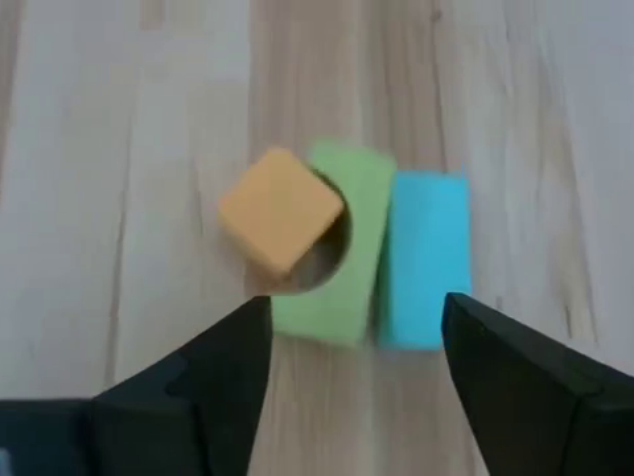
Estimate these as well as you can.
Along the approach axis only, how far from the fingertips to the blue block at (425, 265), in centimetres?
around 3.7cm

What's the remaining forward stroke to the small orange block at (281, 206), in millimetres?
around 32mm

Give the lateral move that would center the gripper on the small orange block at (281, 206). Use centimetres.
left: 2.1cm

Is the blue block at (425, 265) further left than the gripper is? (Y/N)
N

